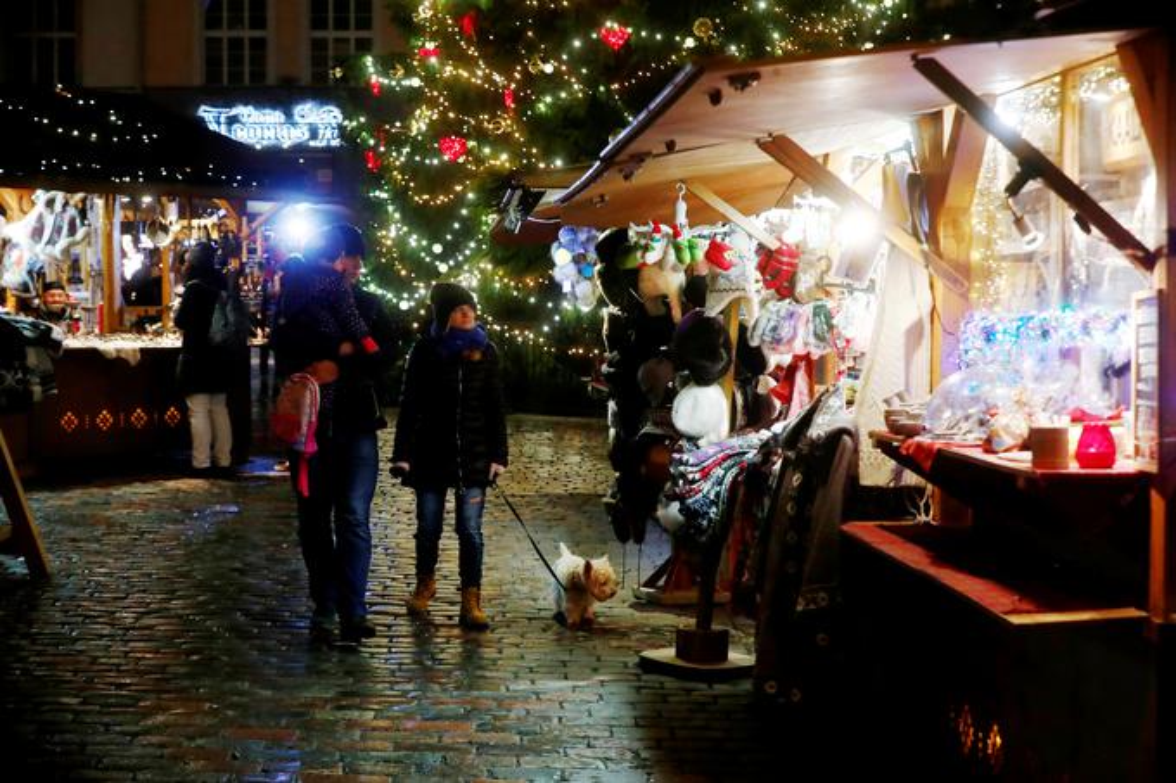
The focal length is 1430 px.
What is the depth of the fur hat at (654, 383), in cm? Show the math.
Opposite edges: (656, 356), (656, 404)
Real size: about 29.6 cm
Size in pixels = 404 - 356 = 48 px
Distance from the camera = focal length * real size / size in pixels = 1430 * 29.6 / 48 = 881.8 cm
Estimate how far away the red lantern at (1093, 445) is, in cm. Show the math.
Opposite edges: (1095, 420), (1095, 469)
Real size: about 15.8 cm
Size in pixels = 469 - 420 = 49 px
Distance from the camera = focal length * real size / size in pixels = 1430 * 15.8 / 49 = 461.1 cm
